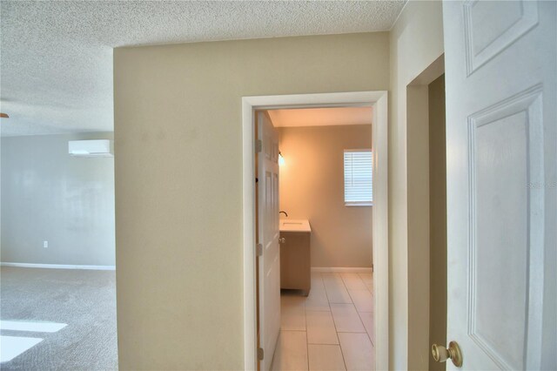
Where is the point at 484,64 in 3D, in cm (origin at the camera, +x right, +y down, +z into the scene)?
(53, -31, 56)

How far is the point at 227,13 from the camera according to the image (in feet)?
4.19

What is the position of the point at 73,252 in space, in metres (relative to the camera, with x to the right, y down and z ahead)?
(-3.97, 1.29, 4.26)

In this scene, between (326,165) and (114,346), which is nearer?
(114,346)

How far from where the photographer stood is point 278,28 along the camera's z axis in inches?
54.9

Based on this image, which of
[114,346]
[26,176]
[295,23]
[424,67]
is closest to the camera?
[424,67]

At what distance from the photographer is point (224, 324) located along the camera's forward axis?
1.50 m

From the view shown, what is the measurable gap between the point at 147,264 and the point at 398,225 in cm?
169

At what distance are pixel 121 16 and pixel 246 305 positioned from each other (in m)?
1.93

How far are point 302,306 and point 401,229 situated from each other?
1.98 metres

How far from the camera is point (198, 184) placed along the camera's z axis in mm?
1536

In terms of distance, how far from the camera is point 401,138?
1.28 meters

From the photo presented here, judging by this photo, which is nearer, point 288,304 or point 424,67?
point 424,67

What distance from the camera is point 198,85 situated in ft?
5.01

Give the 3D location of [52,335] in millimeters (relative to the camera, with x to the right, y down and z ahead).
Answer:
(-2315, 1539, 2256)

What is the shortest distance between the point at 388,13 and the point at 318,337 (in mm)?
2666

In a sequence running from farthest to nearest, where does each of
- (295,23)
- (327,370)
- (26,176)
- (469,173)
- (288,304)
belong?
(26,176), (288,304), (327,370), (295,23), (469,173)

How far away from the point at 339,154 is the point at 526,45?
11.6 ft

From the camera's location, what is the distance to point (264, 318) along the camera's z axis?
1.61 meters

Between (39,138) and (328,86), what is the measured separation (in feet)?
18.8

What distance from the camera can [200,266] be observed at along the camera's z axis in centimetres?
152

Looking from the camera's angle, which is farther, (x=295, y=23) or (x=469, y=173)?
(x=295, y=23)

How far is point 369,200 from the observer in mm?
3863
